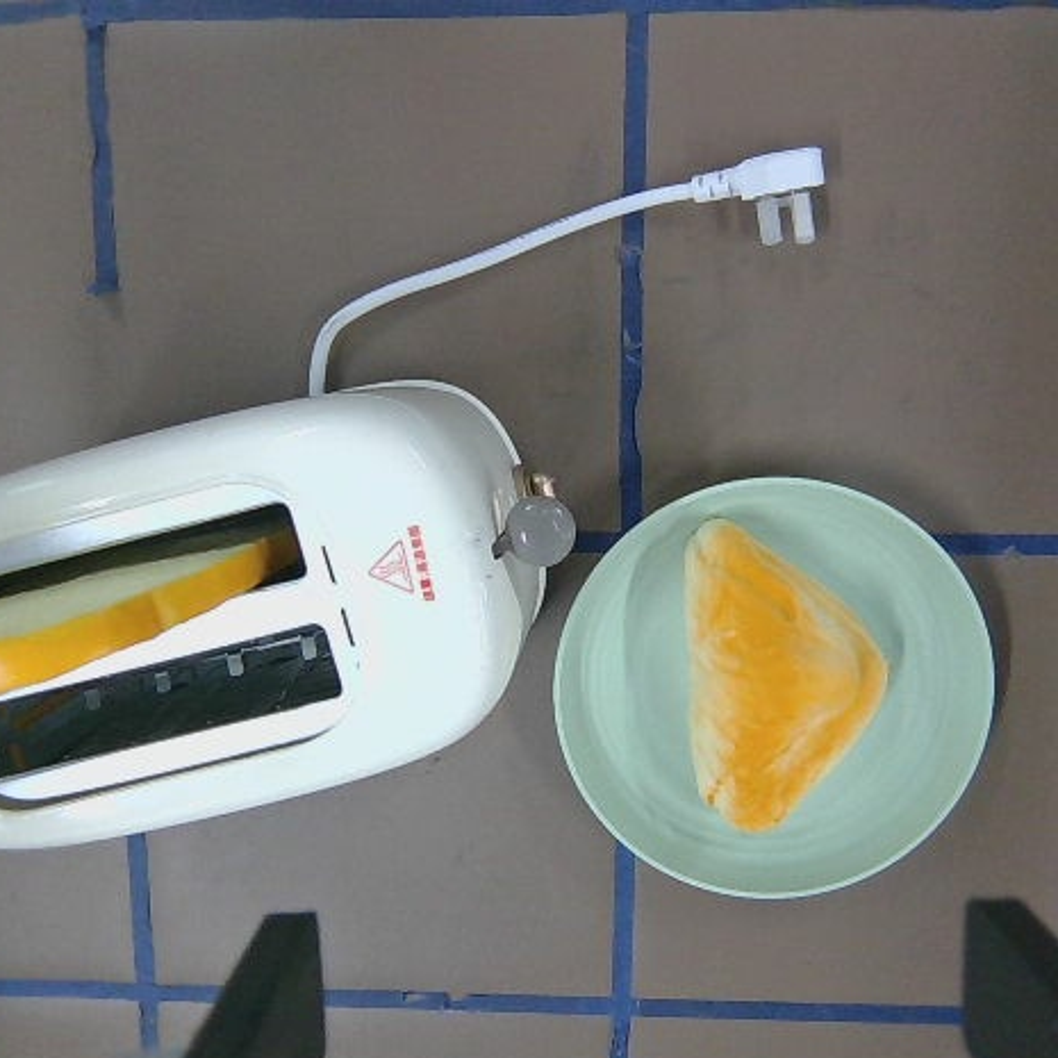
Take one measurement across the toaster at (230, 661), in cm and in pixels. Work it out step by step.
True size: about 12.9 cm
Edge pixels: (169, 428), (268, 802)
Apparent size = sqrt((268 - 169)^2 + (802 - 428)^2) = 387 px
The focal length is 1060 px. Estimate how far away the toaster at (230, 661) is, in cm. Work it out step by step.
Depth = focal length * true size / apparent size = 1060 * 12.9 / 387 = 35.3 cm
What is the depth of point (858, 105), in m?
0.461
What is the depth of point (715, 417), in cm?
48.6
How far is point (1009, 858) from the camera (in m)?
0.512
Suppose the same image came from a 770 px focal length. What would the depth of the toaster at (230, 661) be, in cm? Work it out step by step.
Depth = focal length * true size / apparent size = 770 * 12.9 / 387 = 25.7 cm
